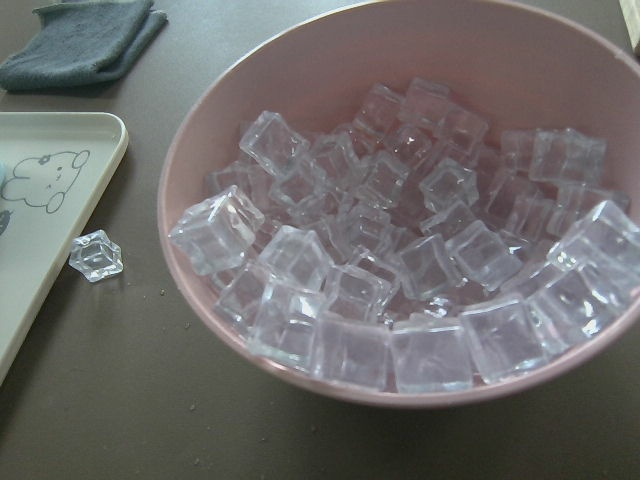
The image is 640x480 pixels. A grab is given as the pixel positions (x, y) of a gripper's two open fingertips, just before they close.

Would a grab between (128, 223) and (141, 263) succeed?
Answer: No

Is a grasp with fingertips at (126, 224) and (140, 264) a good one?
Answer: No

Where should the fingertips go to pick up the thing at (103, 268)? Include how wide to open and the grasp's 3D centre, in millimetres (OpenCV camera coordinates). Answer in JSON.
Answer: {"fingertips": [[67, 270], [134, 251]], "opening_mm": 45, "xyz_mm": [-139, 12, 294]}

